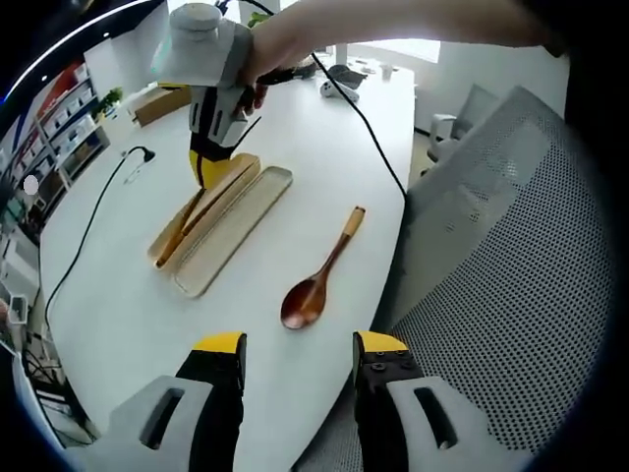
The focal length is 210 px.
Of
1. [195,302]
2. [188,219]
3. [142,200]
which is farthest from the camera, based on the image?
[142,200]

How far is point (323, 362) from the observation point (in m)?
0.185

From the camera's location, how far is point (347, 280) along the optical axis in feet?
0.767

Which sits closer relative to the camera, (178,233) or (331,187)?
(178,233)

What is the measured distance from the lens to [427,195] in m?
0.265

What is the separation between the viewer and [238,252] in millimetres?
256

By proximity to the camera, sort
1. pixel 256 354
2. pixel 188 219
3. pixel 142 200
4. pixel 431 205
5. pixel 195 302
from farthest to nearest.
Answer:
1. pixel 142 200
2. pixel 188 219
3. pixel 431 205
4. pixel 195 302
5. pixel 256 354

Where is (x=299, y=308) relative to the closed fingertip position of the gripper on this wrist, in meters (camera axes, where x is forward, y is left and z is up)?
(0.078, 0.008, -0.021)

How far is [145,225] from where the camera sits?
0.285m

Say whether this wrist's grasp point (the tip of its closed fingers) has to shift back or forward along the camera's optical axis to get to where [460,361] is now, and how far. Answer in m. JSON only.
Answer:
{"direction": "back", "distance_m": 0.019}

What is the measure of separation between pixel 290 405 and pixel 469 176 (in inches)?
12.79

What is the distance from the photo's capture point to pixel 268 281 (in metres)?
0.235

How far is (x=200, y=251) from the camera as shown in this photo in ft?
0.838

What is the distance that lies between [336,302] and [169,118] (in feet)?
2.840

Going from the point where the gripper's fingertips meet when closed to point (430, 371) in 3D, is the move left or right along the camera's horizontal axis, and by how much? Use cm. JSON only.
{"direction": "right", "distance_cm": 10.4}

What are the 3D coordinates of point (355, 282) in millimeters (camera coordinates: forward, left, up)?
(232, -53, -52)

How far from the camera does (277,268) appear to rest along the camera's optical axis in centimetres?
24.3

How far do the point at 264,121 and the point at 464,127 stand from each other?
4.691 feet

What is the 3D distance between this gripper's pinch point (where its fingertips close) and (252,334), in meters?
0.110

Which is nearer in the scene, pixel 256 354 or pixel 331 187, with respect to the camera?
pixel 256 354

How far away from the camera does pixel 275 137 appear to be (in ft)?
1.336

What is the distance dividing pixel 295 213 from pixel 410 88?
971 millimetres

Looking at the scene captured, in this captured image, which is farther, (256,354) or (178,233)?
(178,233)

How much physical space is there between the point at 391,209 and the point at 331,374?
235 millimetres

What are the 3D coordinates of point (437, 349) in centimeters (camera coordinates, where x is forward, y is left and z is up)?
(13.3, -10.9, -9.5)

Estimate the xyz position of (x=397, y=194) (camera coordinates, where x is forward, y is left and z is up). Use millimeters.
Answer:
(310, -142, 70)
